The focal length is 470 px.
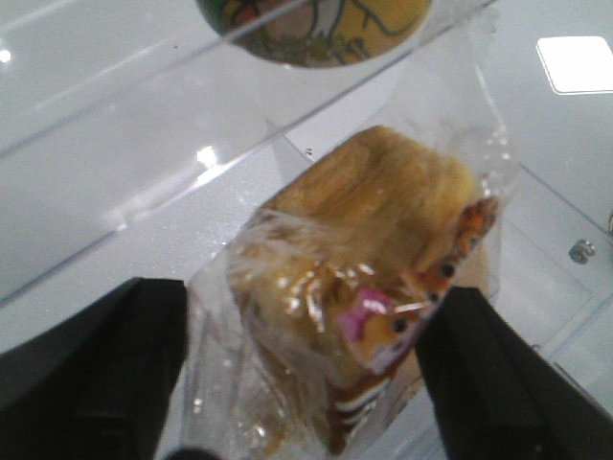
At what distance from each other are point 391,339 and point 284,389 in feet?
0.10

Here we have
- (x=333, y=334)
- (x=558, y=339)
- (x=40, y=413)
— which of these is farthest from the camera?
(x=558, y=339)

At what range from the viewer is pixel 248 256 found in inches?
4.10

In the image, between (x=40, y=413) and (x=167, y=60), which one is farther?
(x=167, y=60)

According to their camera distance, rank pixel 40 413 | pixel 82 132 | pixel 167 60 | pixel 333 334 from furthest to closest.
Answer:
pixel 167 60 → pixel 82 132 → pixel 333 334 → pixel 40 413

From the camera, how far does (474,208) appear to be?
0.355 feet

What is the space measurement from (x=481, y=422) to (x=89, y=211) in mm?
305

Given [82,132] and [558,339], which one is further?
[82,132]

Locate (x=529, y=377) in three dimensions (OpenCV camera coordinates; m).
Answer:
(0.038, 0.028, 0.080)

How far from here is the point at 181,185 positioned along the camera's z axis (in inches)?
13.09

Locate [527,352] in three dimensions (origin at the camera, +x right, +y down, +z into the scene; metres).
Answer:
(0.040, 0.026, 0.087)

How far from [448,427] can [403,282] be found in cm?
2.7

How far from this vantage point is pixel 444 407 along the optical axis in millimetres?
89

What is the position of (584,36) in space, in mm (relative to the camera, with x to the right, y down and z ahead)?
(240, -149, 410)

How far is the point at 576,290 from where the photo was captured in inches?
11.50

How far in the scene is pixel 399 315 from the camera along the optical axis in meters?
0.09

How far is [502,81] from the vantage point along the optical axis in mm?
385

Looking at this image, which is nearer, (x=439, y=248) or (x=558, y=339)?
(x=439, y=248)

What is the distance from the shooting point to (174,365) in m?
0.10

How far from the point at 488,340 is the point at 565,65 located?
37.9 centimetres

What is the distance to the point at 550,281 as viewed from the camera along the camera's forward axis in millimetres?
295

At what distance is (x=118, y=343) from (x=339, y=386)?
44 millimetres

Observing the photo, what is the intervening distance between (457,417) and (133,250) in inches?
10.37
